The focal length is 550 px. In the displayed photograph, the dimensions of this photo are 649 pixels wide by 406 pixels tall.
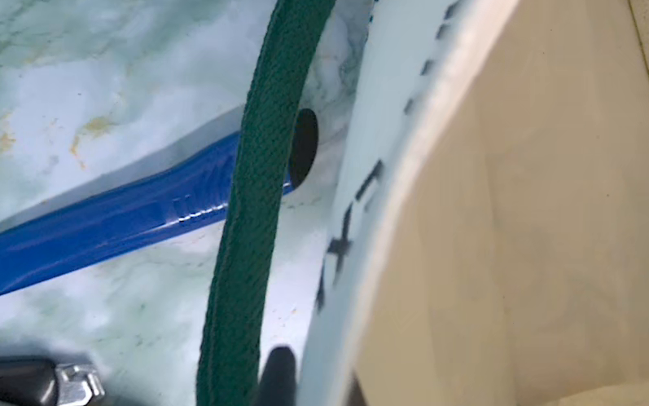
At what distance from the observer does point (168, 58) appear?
0.816 ft

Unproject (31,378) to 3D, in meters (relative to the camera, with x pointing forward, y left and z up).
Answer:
(0.241, 0.121, -0.064)

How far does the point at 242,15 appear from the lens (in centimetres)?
25.6

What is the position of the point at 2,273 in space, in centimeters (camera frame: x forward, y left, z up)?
(24.1, 13.9, -2.6)

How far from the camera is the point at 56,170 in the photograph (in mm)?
242

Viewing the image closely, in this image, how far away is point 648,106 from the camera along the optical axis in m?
0.260

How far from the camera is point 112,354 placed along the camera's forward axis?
0.264 meters

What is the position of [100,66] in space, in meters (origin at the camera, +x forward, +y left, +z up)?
(0.240, 0.103, 0.059)

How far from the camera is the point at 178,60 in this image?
0.822 ft

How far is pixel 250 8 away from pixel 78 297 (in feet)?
0.484

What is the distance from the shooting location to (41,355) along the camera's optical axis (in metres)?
0.254

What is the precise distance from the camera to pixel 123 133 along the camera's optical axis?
248 mm

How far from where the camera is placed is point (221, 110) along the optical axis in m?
0.260

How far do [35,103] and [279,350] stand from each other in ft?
0.633
